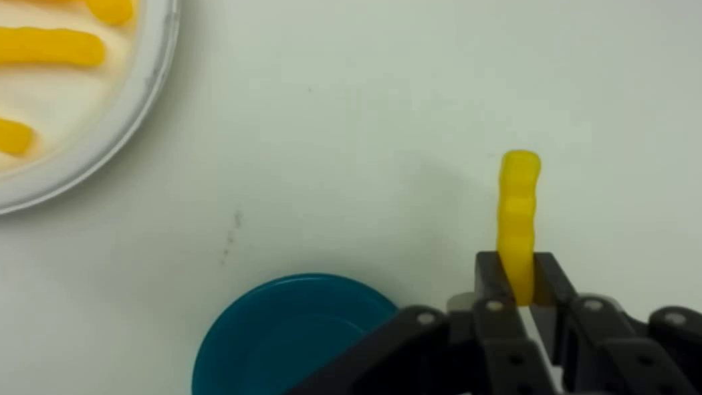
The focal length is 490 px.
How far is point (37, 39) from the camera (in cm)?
18.4
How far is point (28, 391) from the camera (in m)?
0.212
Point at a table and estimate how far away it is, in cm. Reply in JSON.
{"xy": [661, 83], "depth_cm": 21.6}
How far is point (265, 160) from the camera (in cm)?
20.8
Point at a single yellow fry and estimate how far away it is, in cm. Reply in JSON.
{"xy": [517, 209], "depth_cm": 16.2}
